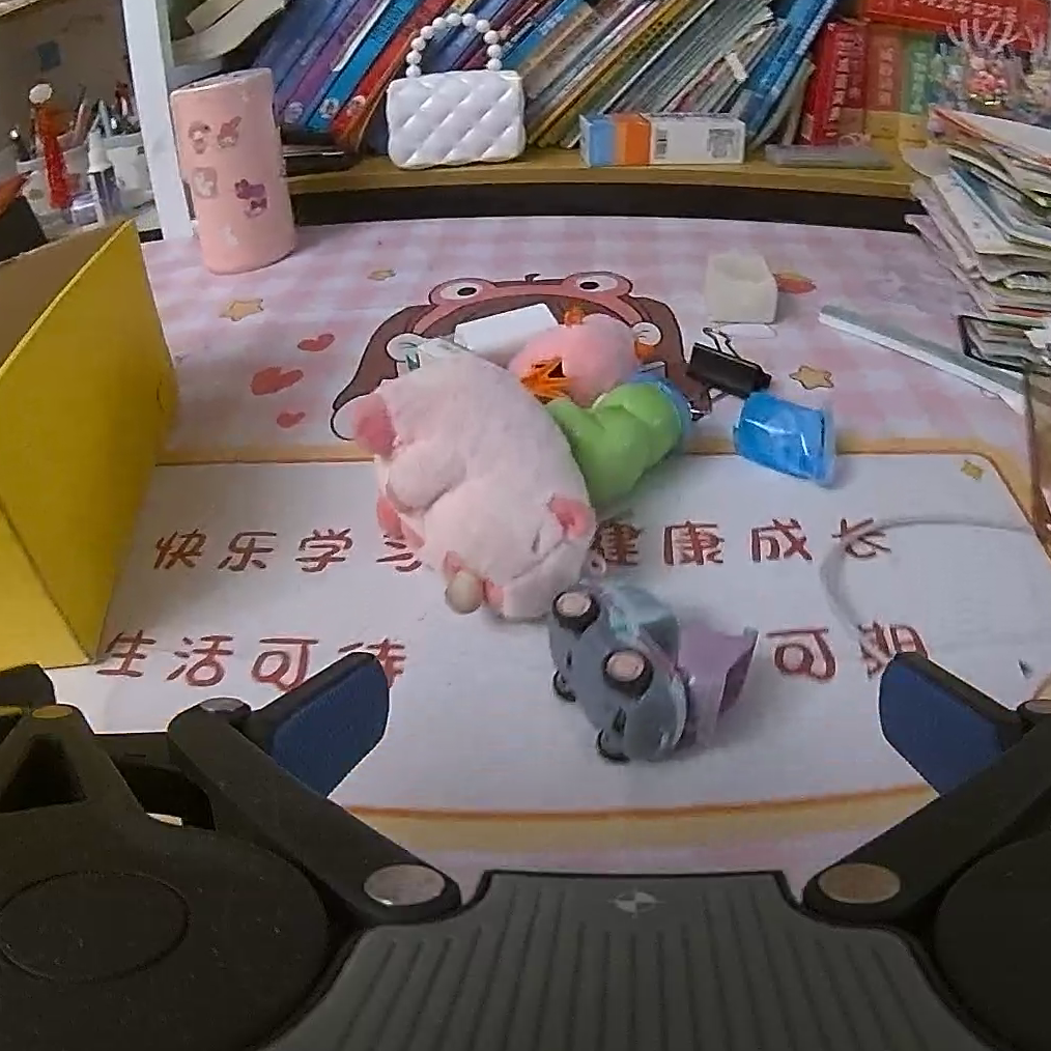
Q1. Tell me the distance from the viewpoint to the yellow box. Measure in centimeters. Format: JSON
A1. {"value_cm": 21.9}

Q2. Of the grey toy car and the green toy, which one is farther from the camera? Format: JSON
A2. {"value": "green toy"}

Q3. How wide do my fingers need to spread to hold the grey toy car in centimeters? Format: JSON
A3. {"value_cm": 6.3}

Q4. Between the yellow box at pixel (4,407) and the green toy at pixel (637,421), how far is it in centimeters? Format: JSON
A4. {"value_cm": 27.1}

